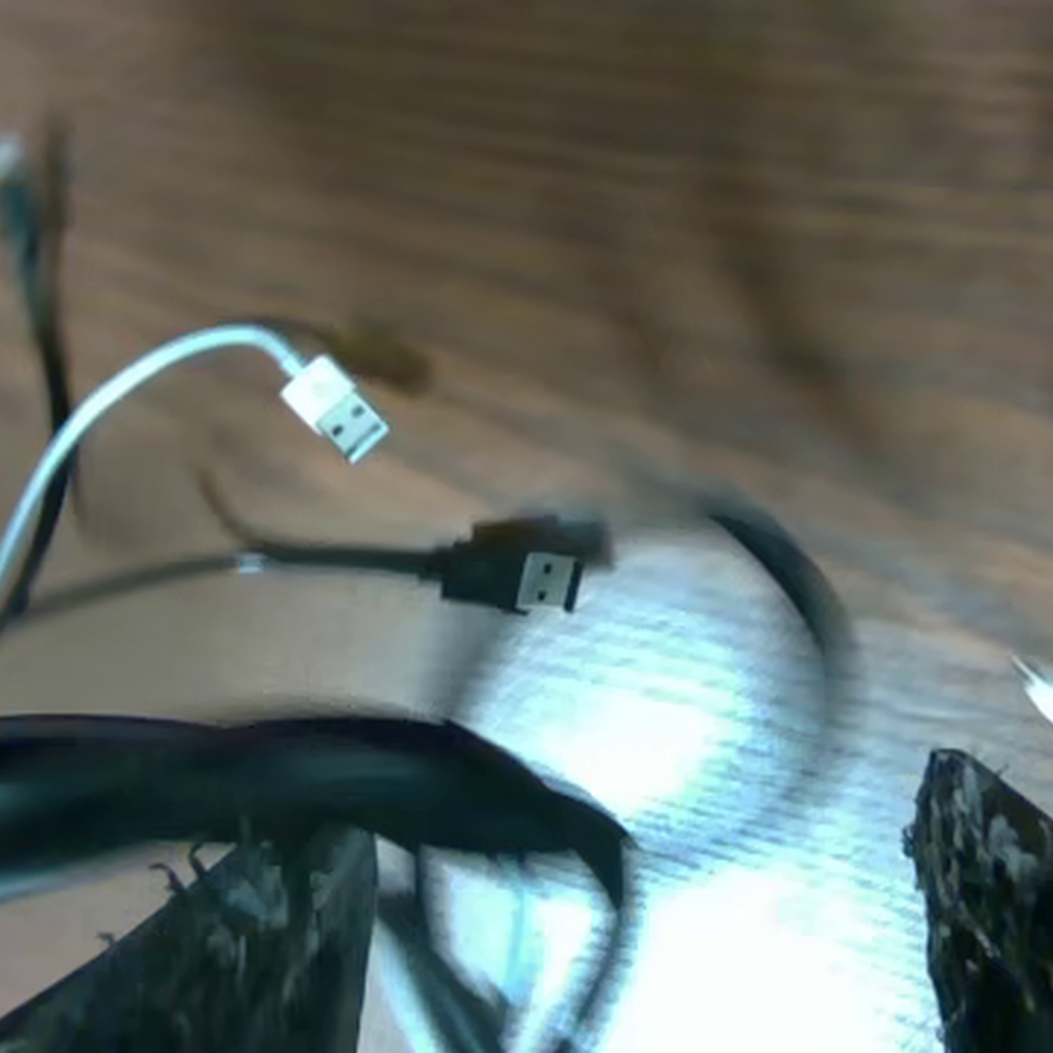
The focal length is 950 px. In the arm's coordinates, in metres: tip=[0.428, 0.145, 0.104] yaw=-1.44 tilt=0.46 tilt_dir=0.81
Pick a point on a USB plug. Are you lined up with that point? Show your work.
USB plug: pixel (323, 396)
Spot straight below the gripper: (789, 648)
Offset right in the picture ≈ -0.113 m
Offset up in the picture ≈ 0.054 m
Picture right, in the arm's axes = (cos(yaw), sin(yaw)) = (cos(-1.44), sin(-1.44)) = (0.130, -0.991)
Picture up, in the arm's axes = (-sin(yaw), cos(yaw)) = (0.991, 0.130)
Move = offset right × picture right + offset up × picture up = -0.113 × (0.130, -0.991) + 0.054 × (0.991, 0.130) = (0.039, 0.119) m
Target = tip + move = (0.428, 0.145) + (0.039, 0.119) = (0.467, 0.264) m
Length of the move = √(0.039² + 0.119²) = 0.125 m
Lined up (within 0.02 m)? 0.125 ≥ 0.02, so no
